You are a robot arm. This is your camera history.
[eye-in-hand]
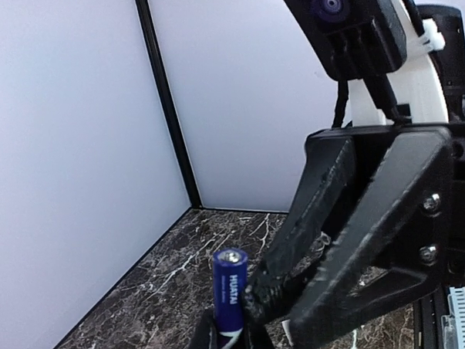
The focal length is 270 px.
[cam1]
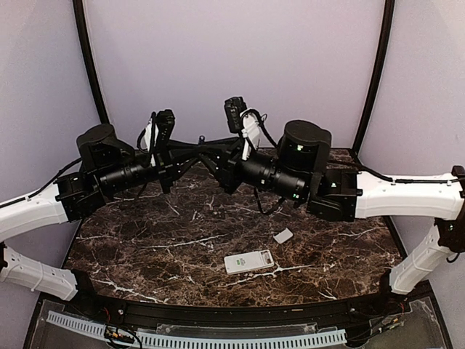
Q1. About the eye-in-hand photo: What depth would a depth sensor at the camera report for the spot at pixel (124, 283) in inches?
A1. 25.2 in

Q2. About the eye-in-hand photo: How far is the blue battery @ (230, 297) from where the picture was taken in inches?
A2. 2.9 in

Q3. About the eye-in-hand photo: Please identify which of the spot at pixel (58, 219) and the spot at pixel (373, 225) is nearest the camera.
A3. the spot at pixel (373, 225)

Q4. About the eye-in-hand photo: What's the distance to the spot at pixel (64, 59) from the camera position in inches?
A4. 21.0 in

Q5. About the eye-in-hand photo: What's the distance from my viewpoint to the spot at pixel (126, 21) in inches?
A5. 27.9 in

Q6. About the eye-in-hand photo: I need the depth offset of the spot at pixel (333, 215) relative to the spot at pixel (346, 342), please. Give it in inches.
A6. -10.3 in

